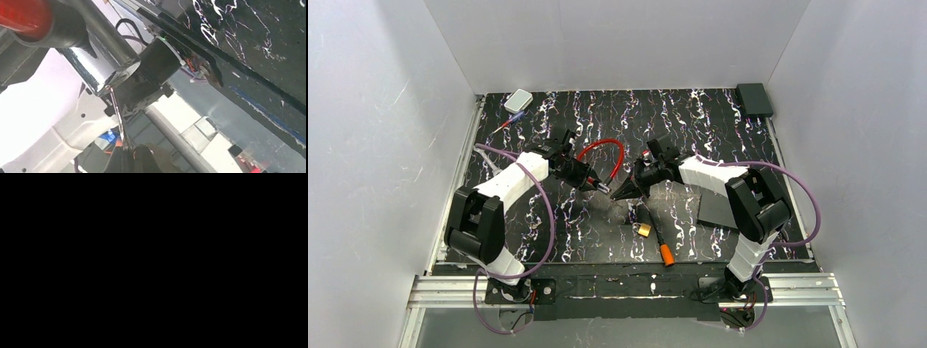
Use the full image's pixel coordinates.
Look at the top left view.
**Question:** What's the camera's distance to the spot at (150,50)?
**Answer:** 0.481 m.

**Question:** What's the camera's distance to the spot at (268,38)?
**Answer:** 0.240 m.

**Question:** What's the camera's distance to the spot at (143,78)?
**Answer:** 0.469 m.

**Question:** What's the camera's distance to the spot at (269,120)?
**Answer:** 0.390 m.

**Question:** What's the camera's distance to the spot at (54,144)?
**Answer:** 0.437 m.

